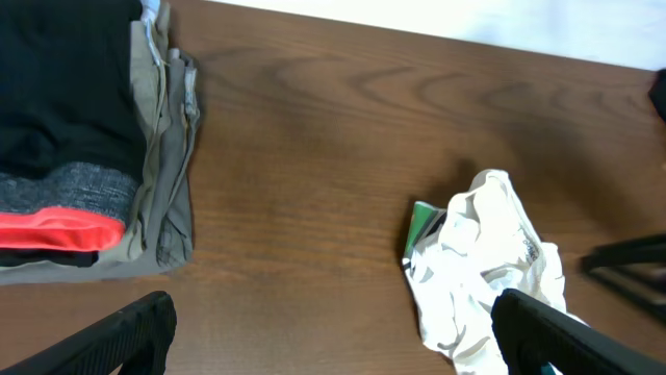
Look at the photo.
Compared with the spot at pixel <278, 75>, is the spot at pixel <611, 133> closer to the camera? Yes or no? No
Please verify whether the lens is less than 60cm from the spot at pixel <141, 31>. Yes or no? Yes
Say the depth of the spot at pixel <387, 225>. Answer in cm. In this image, the depth of the spot at pixel <387, 225> is roughly 40.3cm.
